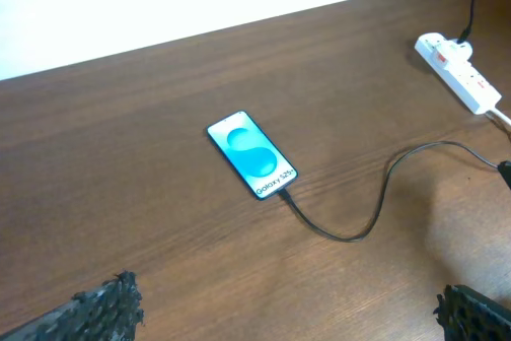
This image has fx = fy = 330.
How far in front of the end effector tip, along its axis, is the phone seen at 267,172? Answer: approx. 39.6 centimeters
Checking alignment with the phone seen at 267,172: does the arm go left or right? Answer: left
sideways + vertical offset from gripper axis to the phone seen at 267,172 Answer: left 4.5 centimeters; down 13.7 centimeters
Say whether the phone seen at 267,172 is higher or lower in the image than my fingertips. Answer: higher
